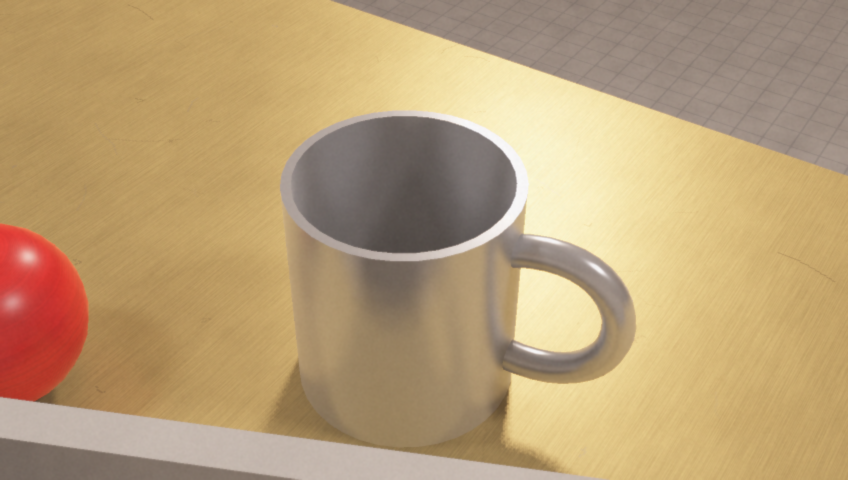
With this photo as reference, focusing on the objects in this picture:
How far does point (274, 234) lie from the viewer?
394 millimetres

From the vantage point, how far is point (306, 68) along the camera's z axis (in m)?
0.49

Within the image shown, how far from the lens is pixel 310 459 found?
0.22 m

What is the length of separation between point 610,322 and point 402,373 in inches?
2.39

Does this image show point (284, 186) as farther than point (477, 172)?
No

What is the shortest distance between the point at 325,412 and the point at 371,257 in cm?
7.5

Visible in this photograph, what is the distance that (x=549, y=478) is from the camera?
21.8 centimetres

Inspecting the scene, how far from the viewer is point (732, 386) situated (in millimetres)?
337

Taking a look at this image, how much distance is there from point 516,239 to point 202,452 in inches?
4.29

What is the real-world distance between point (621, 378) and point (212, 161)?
194 millimetres

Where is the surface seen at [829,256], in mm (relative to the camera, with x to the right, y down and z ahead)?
(152, 6, 386)

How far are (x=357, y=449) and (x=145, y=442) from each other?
46 mm

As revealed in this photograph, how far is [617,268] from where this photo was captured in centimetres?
38.1

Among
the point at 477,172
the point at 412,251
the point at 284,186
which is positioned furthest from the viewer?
the point at 412,251

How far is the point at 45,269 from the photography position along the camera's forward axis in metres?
0.31

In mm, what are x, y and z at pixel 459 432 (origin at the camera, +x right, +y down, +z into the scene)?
(11, 60, 320)

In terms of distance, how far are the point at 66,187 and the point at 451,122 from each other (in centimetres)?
18.2

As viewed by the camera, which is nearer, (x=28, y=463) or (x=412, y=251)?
(x=28, y=463)

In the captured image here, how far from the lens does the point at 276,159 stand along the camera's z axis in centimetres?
43.1

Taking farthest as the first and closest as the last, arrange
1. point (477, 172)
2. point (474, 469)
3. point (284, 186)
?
1. point (477, 172)
2. point (284, 186)
3. point (474, 469)

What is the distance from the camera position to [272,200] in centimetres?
41.0

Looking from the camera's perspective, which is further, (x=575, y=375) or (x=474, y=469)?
(x=575, y=375)

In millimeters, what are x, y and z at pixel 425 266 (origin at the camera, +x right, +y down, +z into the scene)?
(0, 7, 270)
